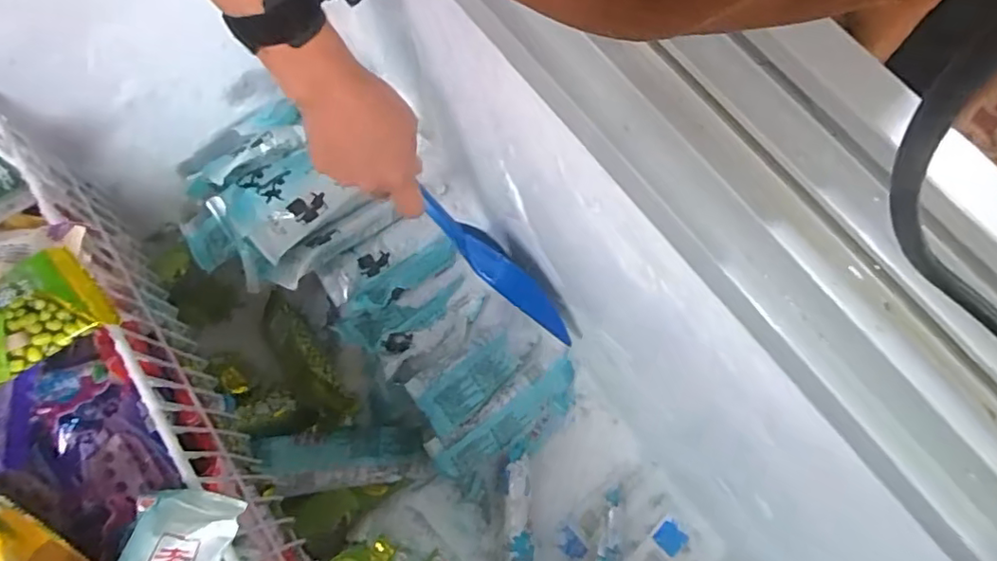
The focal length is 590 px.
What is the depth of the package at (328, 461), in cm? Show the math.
Endpoints: (254, 468), (423, 448)
Real span ≈ 17.0 cm
Span in pixels = √((423 − 254)² + (468 − 448)²) = 170 px
Distance from the camera = focal length × real span ÷ span in pixels = 590 × 17.0 ÷ 170 = 59.0 cm
